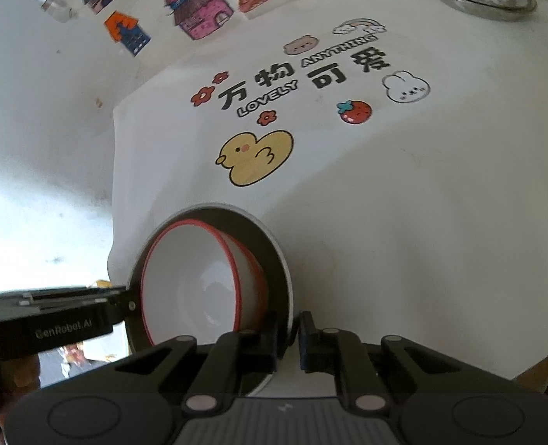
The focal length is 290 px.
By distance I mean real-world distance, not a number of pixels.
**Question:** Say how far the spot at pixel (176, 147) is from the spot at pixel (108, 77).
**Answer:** 220 mm

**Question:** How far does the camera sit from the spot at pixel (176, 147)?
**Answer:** 292 mm

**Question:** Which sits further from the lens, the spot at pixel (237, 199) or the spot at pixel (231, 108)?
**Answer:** the spot at pixel (231, 108)

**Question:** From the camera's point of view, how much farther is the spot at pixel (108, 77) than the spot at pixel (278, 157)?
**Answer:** 116 mm

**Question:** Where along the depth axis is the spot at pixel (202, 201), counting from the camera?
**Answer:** 250 mm

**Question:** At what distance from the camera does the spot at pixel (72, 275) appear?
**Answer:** 808 mm

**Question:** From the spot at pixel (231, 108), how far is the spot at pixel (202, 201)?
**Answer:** 106 mm

